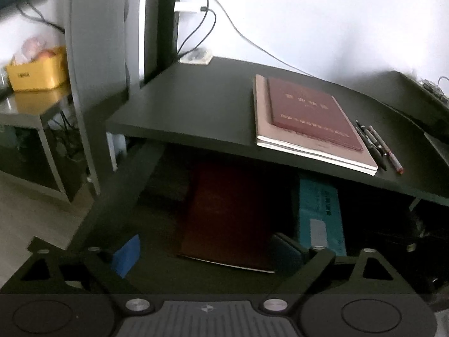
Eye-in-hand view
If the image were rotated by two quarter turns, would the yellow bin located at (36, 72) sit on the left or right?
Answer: right
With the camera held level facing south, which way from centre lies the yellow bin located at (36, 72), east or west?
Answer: east
